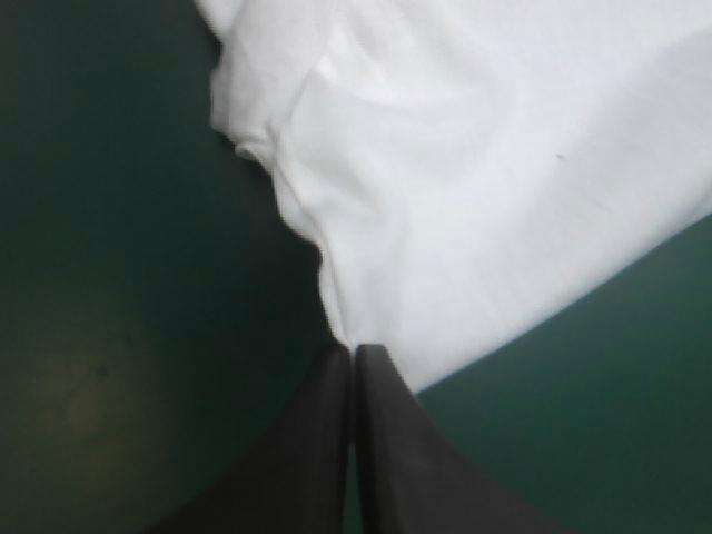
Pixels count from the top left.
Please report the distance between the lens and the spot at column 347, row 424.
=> 4.0 inches.
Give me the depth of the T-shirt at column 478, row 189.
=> 7.4 inches.
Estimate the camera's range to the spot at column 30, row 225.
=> 7.3 inches.
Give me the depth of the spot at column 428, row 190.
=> 7.3 inches.
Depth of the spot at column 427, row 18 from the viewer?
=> 7.4 inches.
